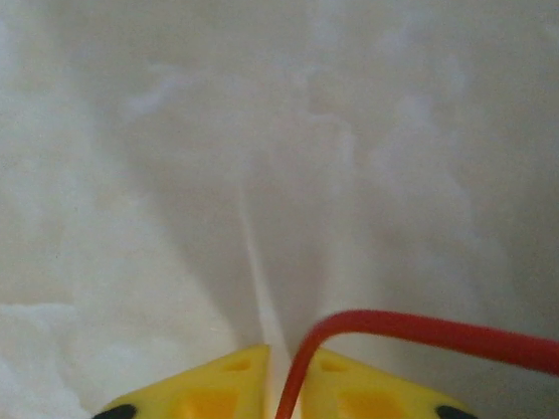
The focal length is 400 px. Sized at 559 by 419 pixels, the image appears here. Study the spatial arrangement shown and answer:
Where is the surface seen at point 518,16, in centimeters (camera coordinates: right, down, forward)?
(5.5, -4.5, 9.2)

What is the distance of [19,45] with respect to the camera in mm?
104

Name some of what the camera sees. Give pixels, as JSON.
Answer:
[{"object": "red cable", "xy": [449, 337]}]

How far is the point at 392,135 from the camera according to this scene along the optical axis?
9.4 cm

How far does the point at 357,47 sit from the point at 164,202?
6.0cm

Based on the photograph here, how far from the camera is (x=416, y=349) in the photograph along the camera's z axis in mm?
91

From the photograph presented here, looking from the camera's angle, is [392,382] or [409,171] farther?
[409,171]

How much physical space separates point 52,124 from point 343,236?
7.9 cm

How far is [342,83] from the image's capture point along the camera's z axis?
0.10 metres

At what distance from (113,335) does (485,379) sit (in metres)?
0.09

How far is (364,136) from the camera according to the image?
0.09 meters

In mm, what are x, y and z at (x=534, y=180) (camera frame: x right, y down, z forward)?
(59, -7, 90)

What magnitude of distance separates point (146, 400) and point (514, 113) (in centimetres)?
9.8

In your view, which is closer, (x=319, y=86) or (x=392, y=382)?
(x=392, y=382)

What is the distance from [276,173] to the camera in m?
0.10

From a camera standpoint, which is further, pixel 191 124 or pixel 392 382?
pixel 191 124

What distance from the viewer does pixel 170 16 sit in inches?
3.94

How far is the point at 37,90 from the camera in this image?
0.10 meters
